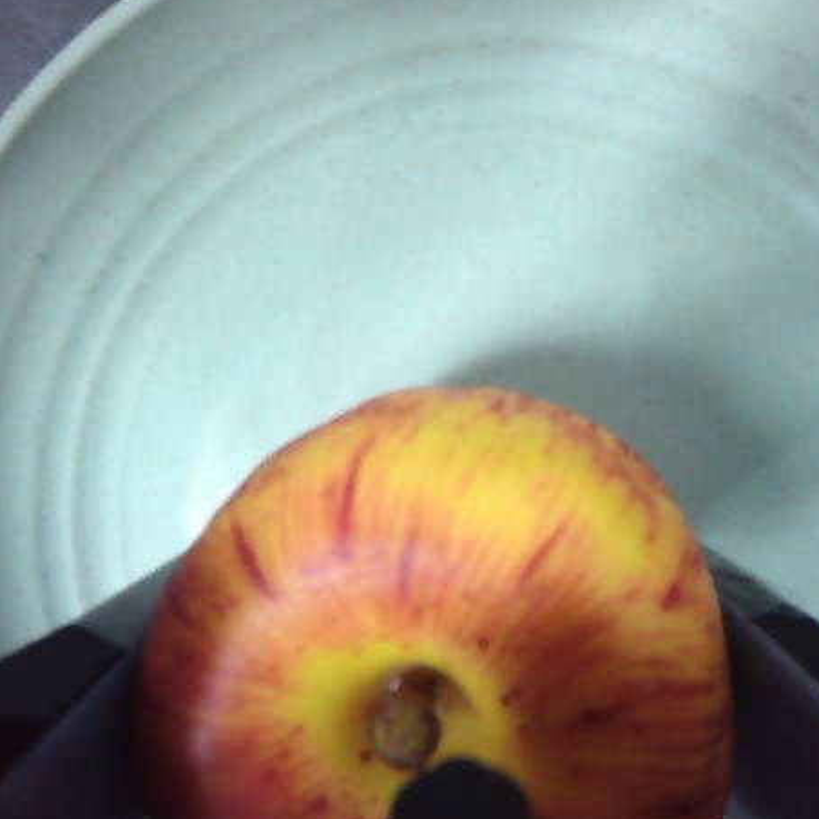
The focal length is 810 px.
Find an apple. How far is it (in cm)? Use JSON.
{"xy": [455, 575], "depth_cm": 7.7}
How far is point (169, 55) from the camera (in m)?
0.124
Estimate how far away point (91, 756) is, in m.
0.085
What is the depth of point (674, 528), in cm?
8.7
